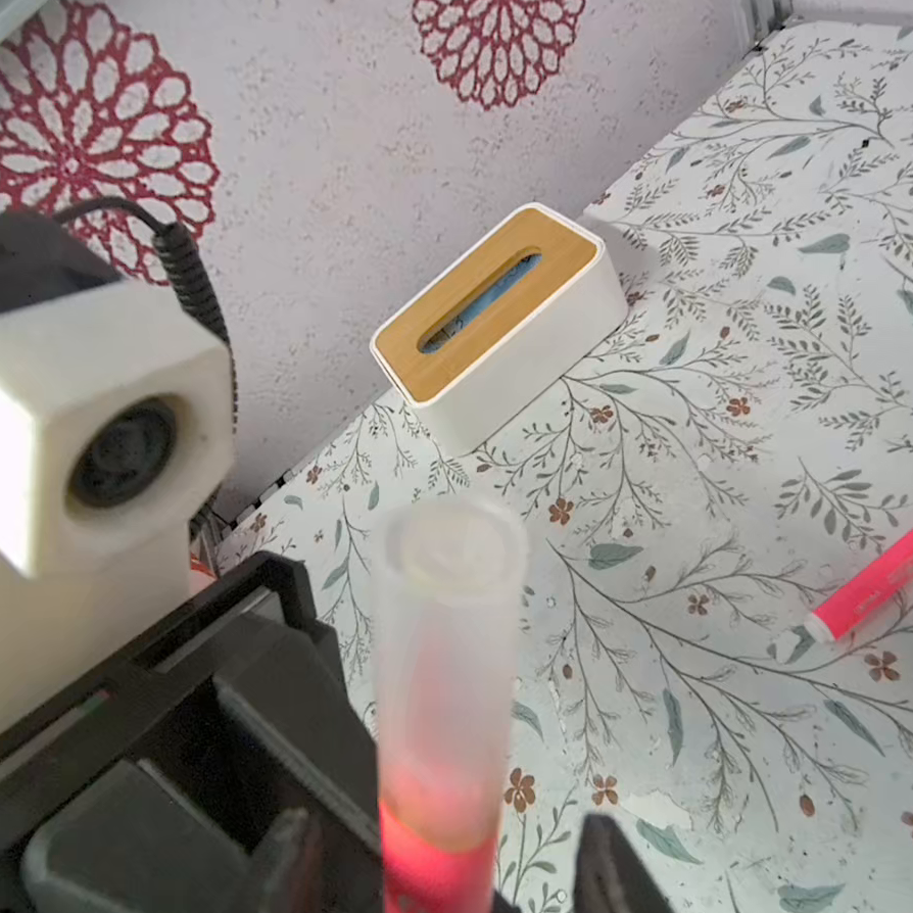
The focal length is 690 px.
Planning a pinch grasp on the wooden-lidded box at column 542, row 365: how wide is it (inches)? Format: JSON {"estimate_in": 7.1}
